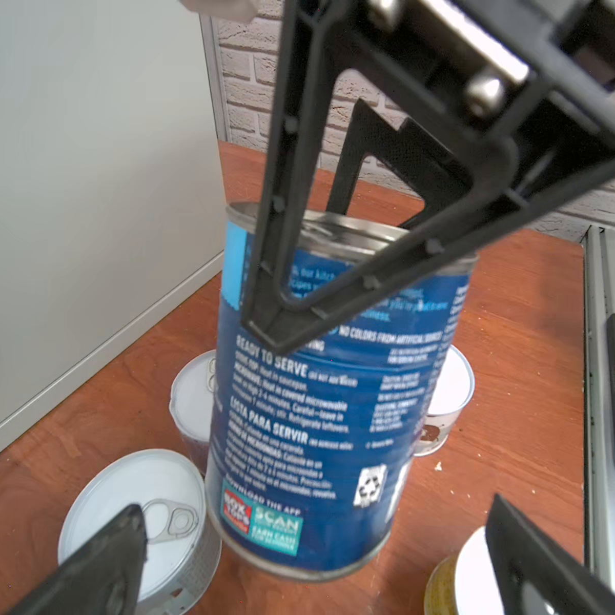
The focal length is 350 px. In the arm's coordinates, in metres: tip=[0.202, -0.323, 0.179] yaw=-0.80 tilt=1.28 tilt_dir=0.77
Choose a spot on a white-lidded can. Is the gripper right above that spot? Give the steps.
White-lidded can: pixel (454, 383)
Spot straight below the gripper: (313, 555)
Gap right in the picture ≈ 0.108 m
Gap up in the picture ≈ 0.125 m
Picture right, in the arm's axes = (cos(yaw), sin(yaw)) = (cos(-0.80), sin(-0.80)) = (0.697, -0.717)
Picture up, in the arm's axes = (-sin(yaw), cos(yaw)) = (0.717, 0.697)
Move = gap right × picture right + gap up × picture up = 0.108 × (0.697, -0.717) + 0.125 × (0.717, 0.697) = (0.165, 0.010) m
New position = tip + move = (0.202, -0.323) + (0.165, 0.010) = (0.367, -0.313) m
Length of the move = √(0.165² + 0.010²) = 0.165 m
Lined up (within 0.02 m)? 0.165 ≥ 0.02, so no
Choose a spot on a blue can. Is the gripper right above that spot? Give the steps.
Blue can: pixel (318, 421)
Spot straight below the gripper: (313, 555)
Gap right in the picture ≈ 0.000 m
Gap up in the picture ≈ 0.021 m
Picture right, in the arm's axes = (cos(yaw), sin(yaw)) = (cos(-0.80), sin(-0.80)) = (0.697, -0.717)
Picture up, in the arm's axes = (-sin(yaw), cos(yaw)) = (0.717, 0.697)
Move = gap right × picture right + gap up × picture up = 0.000 × (0.697, -0.717) + 0.021 × (0.717, 0.697) = (0.015, 0.015) m
New position = tip + move = (0.202, -0.323) + (0.015, 0.015) = (0.217, -0.308) m
Length of the move = √(0.015² + 0.015²) = 0.021 m
Lined up (within 0.02 m)? 0.021 ≥ 0.02, so no
